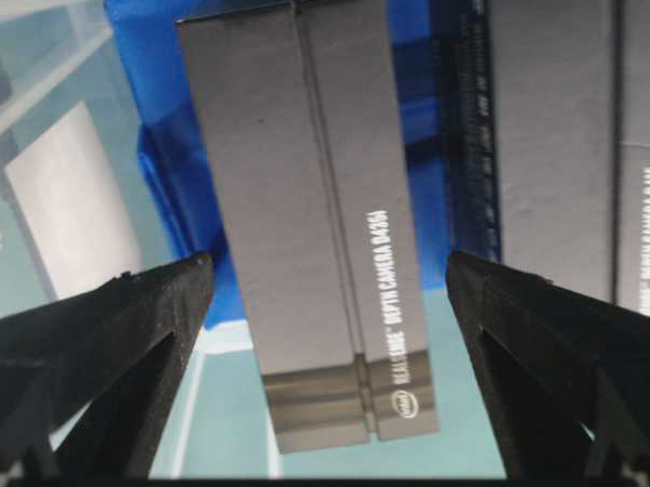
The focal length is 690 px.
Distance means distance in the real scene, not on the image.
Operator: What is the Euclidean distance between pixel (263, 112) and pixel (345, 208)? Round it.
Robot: 0.04 m.
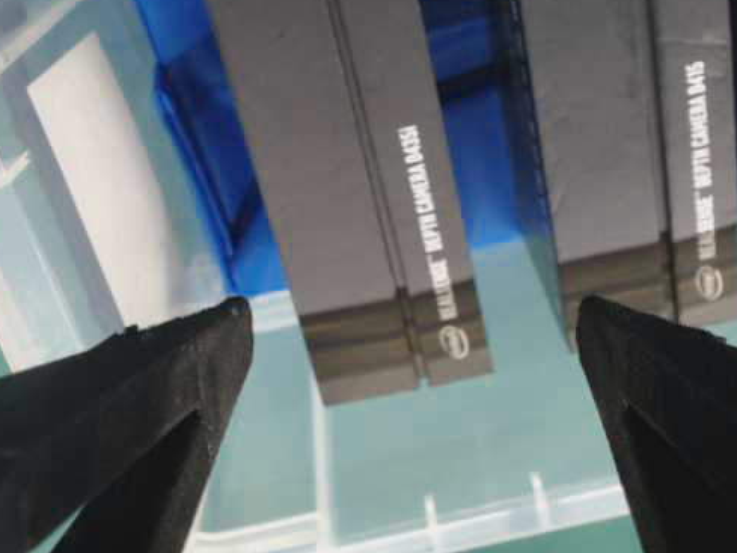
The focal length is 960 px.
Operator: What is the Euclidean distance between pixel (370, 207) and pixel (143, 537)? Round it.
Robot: 0.15 m.
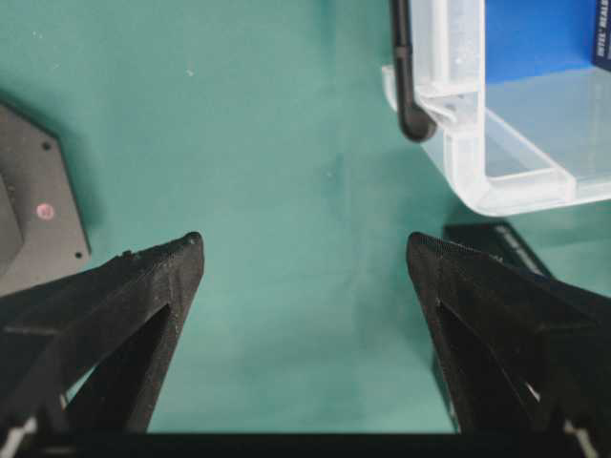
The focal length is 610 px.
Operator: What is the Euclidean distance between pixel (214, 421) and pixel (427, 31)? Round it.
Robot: 0.39 m.
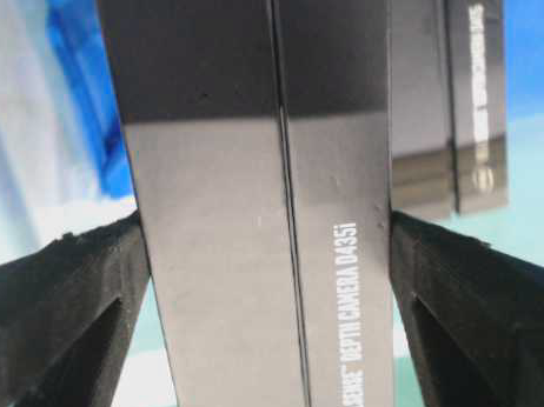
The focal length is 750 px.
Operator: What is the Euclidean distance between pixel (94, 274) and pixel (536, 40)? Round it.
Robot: 0.31 m.
